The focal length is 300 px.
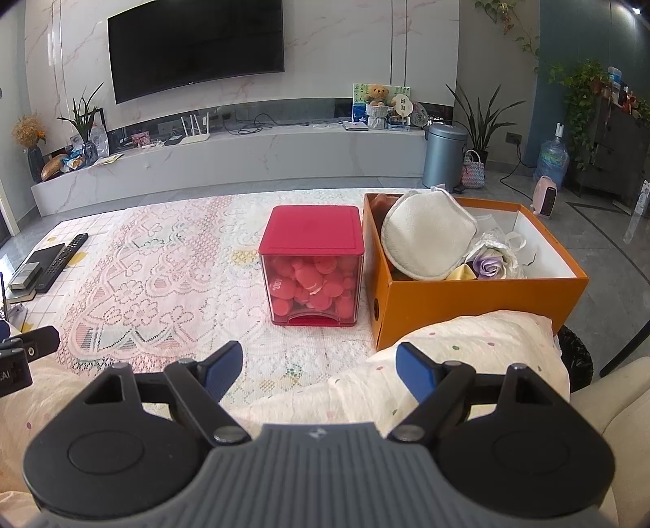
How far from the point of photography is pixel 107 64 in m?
1.36

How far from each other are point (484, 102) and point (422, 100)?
1.707 ft

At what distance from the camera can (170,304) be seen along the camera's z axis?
436 mm

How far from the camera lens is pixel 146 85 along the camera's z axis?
4.908ft

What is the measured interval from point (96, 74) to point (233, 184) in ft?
4.79

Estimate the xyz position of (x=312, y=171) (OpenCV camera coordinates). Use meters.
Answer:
(-0.054, -0.658, 1.846)

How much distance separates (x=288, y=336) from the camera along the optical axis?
0.39 meters

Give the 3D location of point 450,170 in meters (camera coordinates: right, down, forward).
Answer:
(0.783, -0.637, 1.650)

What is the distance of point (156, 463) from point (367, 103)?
2.11 m

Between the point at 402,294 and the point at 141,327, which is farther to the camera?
the point at 141,327

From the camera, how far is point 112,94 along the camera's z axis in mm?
1531

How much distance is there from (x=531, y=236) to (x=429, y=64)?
184.7cm

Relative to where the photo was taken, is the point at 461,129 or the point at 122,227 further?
the point at 461,129

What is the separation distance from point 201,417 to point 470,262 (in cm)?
40.2

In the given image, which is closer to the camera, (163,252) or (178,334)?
(178,334)

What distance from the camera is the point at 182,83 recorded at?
60.51 inches

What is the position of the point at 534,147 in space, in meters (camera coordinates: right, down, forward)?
(1.816, -1.093, 1.952)

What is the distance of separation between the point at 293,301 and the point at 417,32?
6.807ft

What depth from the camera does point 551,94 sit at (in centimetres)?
161.6

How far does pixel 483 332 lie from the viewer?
0.747 ft

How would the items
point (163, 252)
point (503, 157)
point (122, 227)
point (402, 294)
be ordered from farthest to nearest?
point (503, 157) > point (122, 227) > point (163, 252) > point (402, 294)

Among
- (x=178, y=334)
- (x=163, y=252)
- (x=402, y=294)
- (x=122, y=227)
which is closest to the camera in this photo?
(x=402, y=294)

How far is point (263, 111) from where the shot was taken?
182.8 cm
